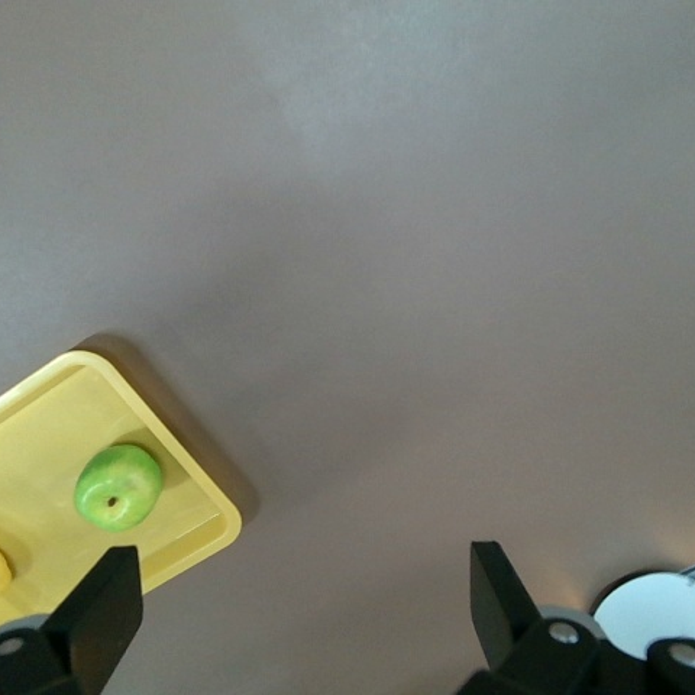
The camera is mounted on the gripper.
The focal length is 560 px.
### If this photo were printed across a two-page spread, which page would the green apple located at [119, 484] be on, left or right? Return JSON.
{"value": "left"}

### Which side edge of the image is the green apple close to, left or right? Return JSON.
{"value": "left"}

